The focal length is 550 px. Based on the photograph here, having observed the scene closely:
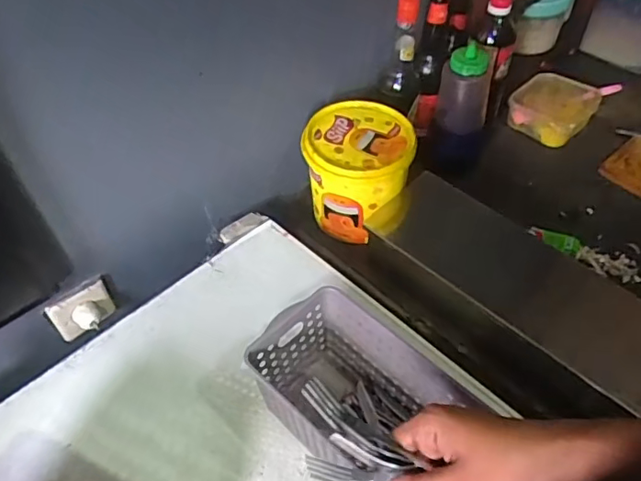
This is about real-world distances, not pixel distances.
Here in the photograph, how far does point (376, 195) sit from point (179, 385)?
0.39 meters

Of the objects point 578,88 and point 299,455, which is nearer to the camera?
point 299,455

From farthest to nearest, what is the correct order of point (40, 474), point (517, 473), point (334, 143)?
point (334, 143) > point (40, 474) > point (517, 473)

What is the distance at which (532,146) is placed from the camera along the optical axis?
105.8 centimetres

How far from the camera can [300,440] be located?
0.62m

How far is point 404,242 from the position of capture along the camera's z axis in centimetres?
78.9

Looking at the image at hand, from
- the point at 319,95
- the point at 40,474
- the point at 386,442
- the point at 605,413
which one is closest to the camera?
the point at 386,442

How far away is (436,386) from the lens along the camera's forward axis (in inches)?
21.89

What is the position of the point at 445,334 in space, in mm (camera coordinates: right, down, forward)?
(179, 135, 790)

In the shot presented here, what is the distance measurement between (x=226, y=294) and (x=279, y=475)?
27.2 cm

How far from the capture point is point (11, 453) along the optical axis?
2.068 feet

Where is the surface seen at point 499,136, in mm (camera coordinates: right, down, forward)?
(325, -190, 1005)

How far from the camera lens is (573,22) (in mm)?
1102

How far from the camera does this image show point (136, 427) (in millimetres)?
644

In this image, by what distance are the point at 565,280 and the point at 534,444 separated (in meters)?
0.43

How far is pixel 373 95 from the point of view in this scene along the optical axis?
0.95 metres

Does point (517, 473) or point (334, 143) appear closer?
point (517, 473)

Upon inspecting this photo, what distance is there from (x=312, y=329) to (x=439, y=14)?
57.0cm

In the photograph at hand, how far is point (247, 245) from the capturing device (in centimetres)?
82.4

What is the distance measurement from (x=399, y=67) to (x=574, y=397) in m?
0.56

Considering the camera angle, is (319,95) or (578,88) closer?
(319,95)

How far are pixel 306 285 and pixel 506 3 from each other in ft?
1.84

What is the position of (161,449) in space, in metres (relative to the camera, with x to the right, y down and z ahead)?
(-0.181, 0.237, 0.626)
